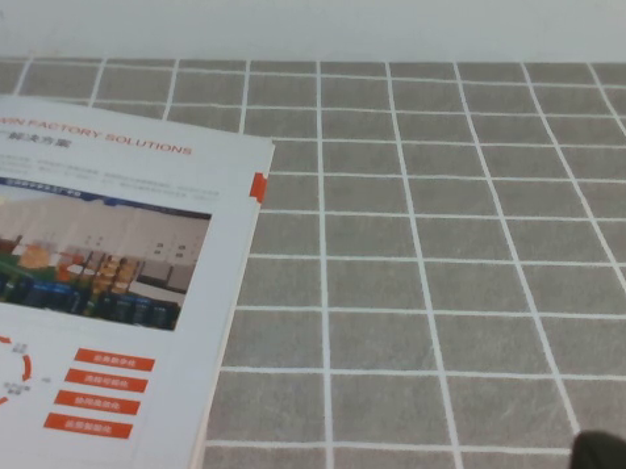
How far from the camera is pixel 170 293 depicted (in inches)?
14.45

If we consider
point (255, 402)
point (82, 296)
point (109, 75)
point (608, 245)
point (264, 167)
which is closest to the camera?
point (255, 402)

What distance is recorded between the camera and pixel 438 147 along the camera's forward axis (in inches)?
19.62

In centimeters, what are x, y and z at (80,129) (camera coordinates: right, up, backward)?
(-13.9, 6.3, -48.3)

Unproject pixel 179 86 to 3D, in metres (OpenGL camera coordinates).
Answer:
(-0.090, 0.100, -0.543)

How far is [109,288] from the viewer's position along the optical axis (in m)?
0.367

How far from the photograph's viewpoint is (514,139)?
512mm

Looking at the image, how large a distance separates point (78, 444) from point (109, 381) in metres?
0.032

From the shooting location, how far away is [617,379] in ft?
1.130

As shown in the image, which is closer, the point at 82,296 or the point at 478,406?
the point at 478,406

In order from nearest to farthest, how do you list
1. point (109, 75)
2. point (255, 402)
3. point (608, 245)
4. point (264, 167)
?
point (255, 402), point (608, 245), point (264, 167), point (109, 75)

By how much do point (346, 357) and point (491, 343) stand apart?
67 mm

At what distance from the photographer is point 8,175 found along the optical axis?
43.6cm

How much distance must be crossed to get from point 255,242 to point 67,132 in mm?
150

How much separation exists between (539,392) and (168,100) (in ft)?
1.014

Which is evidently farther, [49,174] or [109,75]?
[109,75]

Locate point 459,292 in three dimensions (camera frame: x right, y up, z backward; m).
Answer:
(0.071, -0.028, -0.385)

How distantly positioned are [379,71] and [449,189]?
0.503 ft

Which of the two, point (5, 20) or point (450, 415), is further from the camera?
point (5, 20)

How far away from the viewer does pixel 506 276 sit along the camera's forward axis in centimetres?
39.8

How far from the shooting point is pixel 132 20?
56.4 cm

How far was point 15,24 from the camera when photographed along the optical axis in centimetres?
56.1

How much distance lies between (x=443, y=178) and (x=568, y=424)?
0.187m
